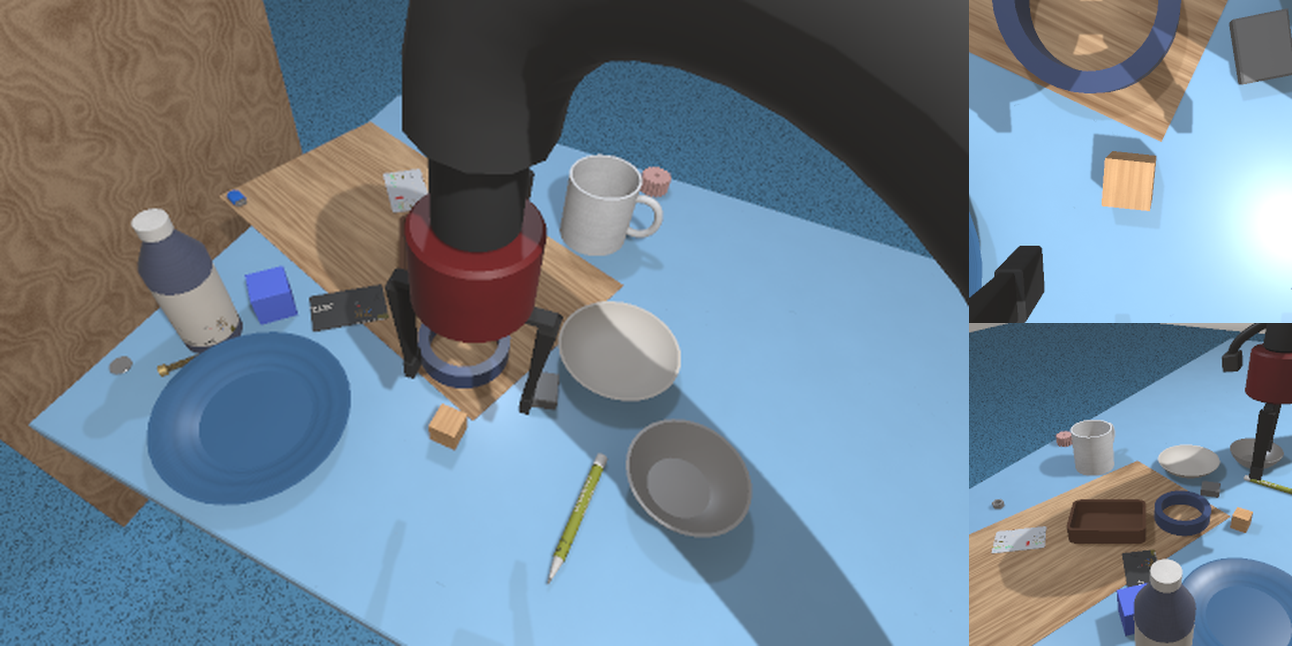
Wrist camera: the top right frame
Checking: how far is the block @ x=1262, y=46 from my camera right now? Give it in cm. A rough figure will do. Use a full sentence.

The block @ x=1262, y=46 appears at a camera distance of 23 centimetres.

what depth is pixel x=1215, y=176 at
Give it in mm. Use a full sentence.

Measured from the camera, pixel x=1215, y=176 is 258 millimetres away.

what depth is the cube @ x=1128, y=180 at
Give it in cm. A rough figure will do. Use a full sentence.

The z-distance from the camera to the cube @ x=1128, y=180 is 24 centimetres.

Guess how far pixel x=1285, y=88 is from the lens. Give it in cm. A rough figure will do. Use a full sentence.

Pixel x=1285, y=88 has a depth from the camera of 24 centimetres.

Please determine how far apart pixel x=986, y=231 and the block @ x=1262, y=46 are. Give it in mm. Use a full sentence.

A string stretched from pixel x=986, y=231 to the block @ x=1262, y=46 would measure 205 millimetres.

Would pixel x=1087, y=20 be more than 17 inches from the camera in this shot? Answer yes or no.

No.

